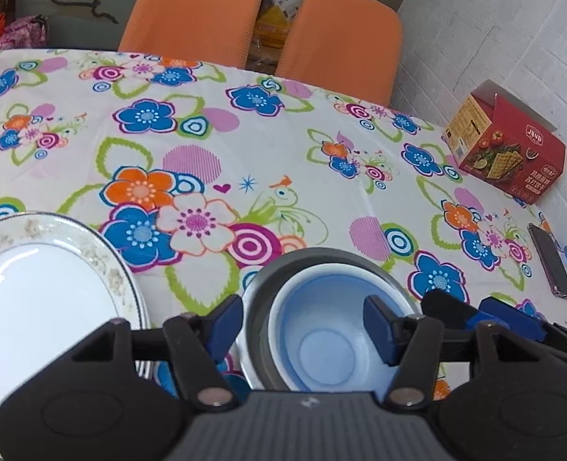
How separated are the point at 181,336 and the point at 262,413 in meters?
0.040

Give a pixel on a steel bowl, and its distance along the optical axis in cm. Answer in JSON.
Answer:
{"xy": [259, 290], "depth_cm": 21.1}

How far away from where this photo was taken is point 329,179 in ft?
1.241

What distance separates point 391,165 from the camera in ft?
1.455

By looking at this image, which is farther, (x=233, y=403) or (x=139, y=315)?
(x=139, y=315)

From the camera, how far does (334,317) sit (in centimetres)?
25.0

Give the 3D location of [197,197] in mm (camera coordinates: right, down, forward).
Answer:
(-82, -30, 302)

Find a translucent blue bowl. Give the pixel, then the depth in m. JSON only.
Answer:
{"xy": [324, 338], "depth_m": 0.247}

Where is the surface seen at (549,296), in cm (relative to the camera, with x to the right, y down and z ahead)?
(41.3, 10.9, 37.9)

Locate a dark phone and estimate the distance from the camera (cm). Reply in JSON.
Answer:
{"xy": [550, 260], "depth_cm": 42.8}

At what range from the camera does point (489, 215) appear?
1.495ft

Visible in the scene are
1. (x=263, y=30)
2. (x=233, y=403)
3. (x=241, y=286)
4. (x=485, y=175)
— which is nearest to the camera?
(x=233, y=403)

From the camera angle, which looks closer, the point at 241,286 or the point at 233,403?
the point at 233,403

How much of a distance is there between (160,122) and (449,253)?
0.386 metres

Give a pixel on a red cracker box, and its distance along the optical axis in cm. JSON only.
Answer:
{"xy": [508, 150], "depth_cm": 46.7}

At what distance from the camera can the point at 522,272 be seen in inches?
15.42

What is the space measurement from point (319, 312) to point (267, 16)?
3.820ft

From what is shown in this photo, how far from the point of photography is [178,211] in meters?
0.285

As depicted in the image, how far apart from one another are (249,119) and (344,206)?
17.0 centimetres

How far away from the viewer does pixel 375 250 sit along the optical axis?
32.9cm

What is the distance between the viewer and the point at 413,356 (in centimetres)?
7.5
